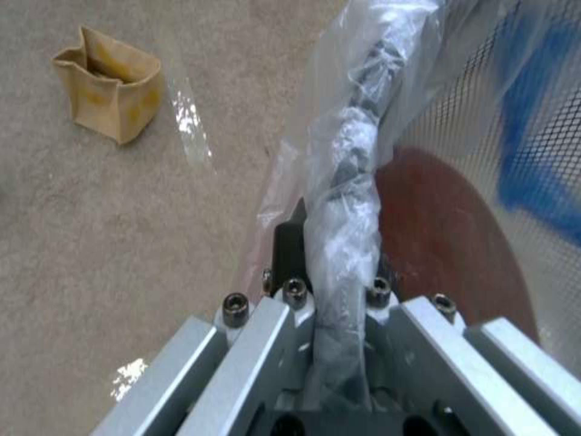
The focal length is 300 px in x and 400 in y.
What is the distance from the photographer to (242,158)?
540 millimetres

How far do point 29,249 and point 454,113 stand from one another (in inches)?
21.26

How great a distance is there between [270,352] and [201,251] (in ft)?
1.371

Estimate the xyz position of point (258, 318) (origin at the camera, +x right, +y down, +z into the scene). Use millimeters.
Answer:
(-9, 22, 83)

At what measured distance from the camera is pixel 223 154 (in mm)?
535

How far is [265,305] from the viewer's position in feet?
0.285

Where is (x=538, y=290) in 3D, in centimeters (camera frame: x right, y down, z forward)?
(16.2, 3.7, 19.1)

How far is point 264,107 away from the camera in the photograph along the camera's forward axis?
0.588 meters

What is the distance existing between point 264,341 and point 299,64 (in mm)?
632

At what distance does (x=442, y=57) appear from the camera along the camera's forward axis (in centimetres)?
15.0

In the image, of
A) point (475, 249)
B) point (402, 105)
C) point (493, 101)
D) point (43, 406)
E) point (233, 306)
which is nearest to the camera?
point (233, 306)

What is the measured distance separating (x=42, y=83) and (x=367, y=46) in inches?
24.34

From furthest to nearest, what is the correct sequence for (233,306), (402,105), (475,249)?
(475,249) → (402,105) → (233,306)

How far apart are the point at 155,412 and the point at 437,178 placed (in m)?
0.198

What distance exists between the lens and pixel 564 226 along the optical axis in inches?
7.03

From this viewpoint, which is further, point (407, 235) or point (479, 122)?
point (407, 235)

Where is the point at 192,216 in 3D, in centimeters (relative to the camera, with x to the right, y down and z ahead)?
(-16.2, 0.1, 48.5)

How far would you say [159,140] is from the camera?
517 mm

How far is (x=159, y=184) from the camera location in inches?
19.33

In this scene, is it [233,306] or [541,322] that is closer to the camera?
[233,306]

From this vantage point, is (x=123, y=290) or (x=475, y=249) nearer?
(x=475, y=249)

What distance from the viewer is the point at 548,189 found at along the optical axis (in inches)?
7.09
